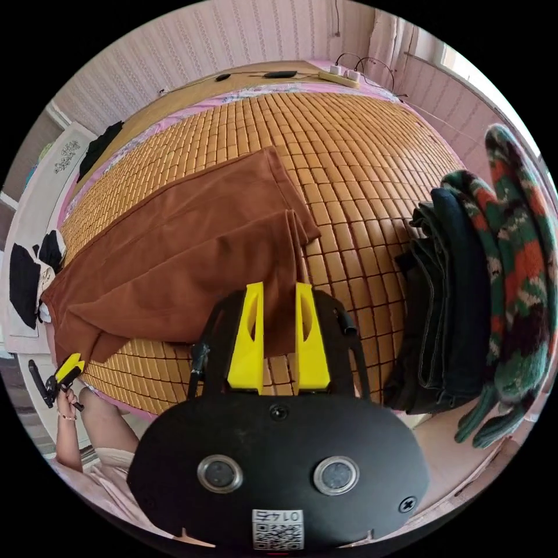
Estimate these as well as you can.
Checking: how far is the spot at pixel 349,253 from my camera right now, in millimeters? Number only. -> 162
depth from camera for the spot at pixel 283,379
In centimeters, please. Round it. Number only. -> 15
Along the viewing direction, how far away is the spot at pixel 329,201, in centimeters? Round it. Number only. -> 17
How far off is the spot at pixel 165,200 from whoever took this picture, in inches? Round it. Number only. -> 8
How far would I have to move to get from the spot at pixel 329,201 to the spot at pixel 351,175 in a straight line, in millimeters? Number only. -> 61
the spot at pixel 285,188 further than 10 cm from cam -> yes
